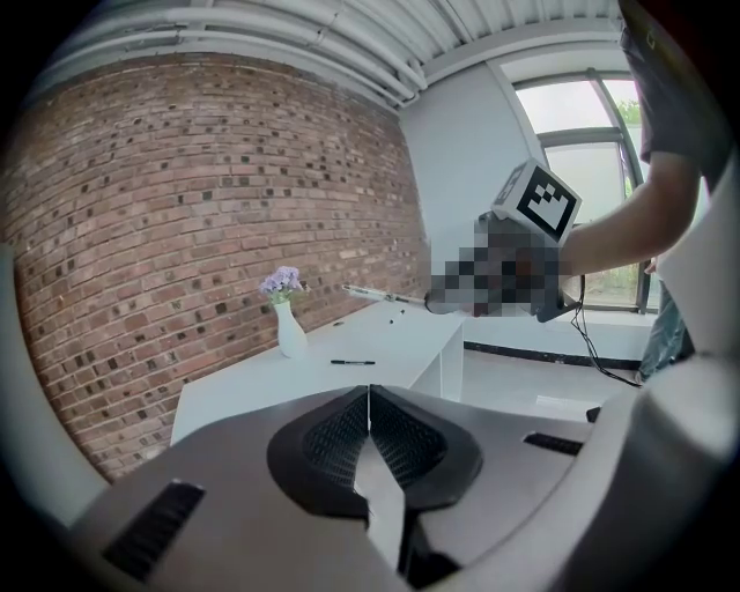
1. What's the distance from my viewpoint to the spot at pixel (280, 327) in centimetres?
About 60.2 cm.
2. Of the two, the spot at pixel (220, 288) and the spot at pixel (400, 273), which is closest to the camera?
The spot at pixel (220, 288).
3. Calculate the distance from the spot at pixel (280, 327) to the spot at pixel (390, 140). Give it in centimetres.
About 179.7 cm.
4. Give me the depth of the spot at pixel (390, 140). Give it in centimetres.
About 128.4 cm.
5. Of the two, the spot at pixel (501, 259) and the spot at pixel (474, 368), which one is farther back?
The spot at pixel (474, 368).
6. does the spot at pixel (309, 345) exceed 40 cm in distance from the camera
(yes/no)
Yes.
